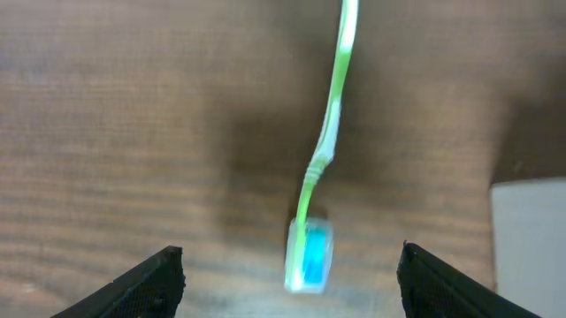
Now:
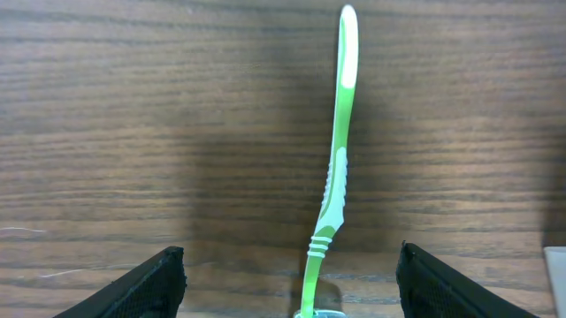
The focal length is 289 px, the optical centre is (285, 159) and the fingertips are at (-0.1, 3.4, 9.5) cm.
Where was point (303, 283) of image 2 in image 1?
[299, 201]
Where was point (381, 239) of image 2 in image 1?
[364, 173]
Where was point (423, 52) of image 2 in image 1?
[412, 24]
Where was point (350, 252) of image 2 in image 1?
[338, 181]
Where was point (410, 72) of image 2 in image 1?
[400, 43]
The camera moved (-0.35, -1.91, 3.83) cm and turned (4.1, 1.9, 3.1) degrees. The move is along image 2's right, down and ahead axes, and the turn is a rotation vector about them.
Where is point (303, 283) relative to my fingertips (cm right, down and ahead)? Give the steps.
In image 1: (299, 201)
Lens distortion: small
Corrected for the turn = (299, 201) rotated by (-4.1, -1.9, -3.1) degrees = (292, 222)
Disparity in y = 222 - 283 = -61 px
Pixels from centre = 222 - 159 = 63 px
Depth = (focal length * move down - pixels from centre * move ahead) / disparity = (289 * (-1.91) - 63 * 3.83) / (-61) = (-551.99 - 241.29) / (-61) = -793.28 / (-61) = 13.0 cm
Right of the camera = (x - centre x) * depth / focal length = (303 - 285) * 13.0 / 289 = 0.8 cm
Down from the camera = (y - centre y) * depth / focal length = (283 - 159) * 13.0 / 289 = 5.6 cm
Offset = (right, down, depth) - fingertips = (0.8, 5.6, 13.0) - (-0.1, 3.4, 9.5) = (0.9, 2.2, 3.5) cm
Between the fingers? no
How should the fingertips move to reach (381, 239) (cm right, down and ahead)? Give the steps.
In image 1: (364, 173)
Lens distortion: small
Corrected for the turn = (364, 173) rotated by (-4.1, -1.9, -3.1) degrees = (355, 190)
Disparity in y = 190 - 239 = -49 px
Pixels from centre = 190 - 159 = 31 px
Depth = (focal length * move down - pixels from centre * move ahead) / disparity = (289 * (-1.91) - 31 * 3.83) / (-49) = (-551.99 - 118.73) / (-49) = -670.72 / (-49) = 13.7 cm
Right of the camera = (x - centre x) * depth / focal length = (381 - 285) * 13.7 / 289 = 4.6 cm
Down from the camera = (y - centre y) * depth / focal length = (239 - 159) * 13.7 / 289 = 3.8 cm
Offset = (right, down, depth) - fingertips = (4.6, 3.8, 13.7) - (-0.1, 3.4, 9.5) = (4.7, 0.4, 4.2) cm
Between the fingers? no
